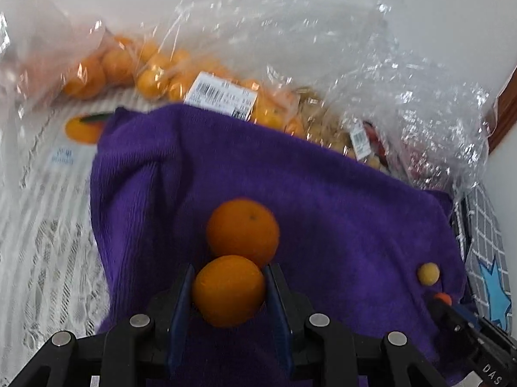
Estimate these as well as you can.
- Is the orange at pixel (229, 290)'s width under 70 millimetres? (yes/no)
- yes
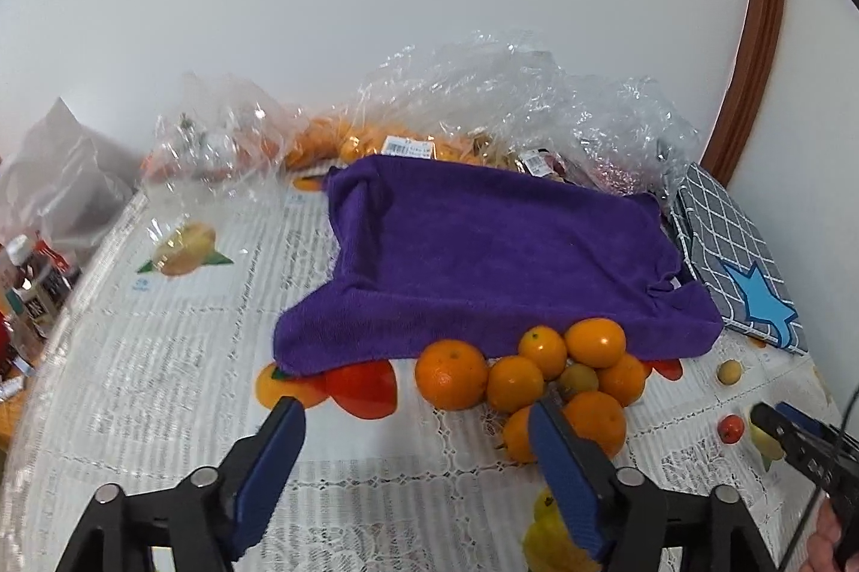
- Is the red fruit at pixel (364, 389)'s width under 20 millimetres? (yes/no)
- no
